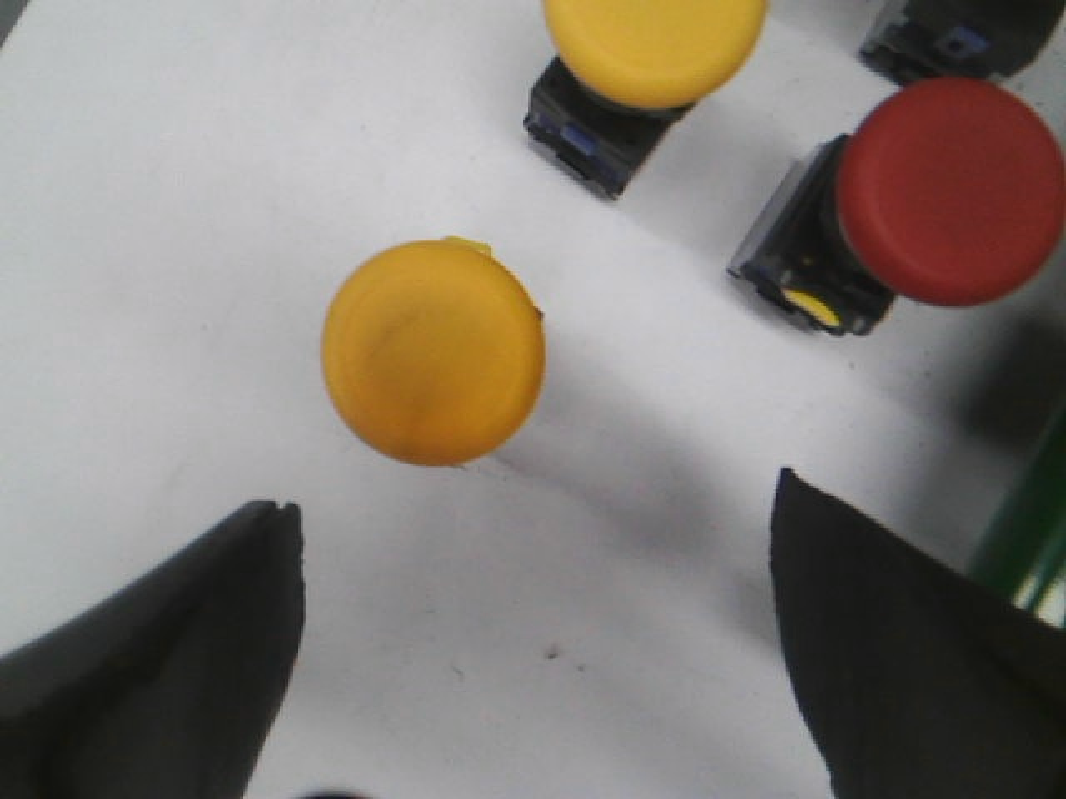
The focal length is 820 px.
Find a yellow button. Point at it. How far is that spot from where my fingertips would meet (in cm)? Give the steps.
Where the fingertips would meet: at (531, 599), depth ≈ 11.6 cm
Yellow button: at (432, 353), depth ≈ 13.9 cm
Ahead = object depth - fingertip depth = 13.9 - 11.6 = 2.3 cm
Right of the fingertips ≈ -1.7 cm
Down from the fingertips ≈ -3.5 cm
Distance = √(ahead² + right² + down²) = √(2.3² + (-1.7)² + (-3.5)²) = 4.5 cm
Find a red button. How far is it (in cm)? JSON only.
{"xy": [951, 188], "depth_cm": 14.0}
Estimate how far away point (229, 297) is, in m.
0.215
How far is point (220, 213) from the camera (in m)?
0.215
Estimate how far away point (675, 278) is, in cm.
21.6
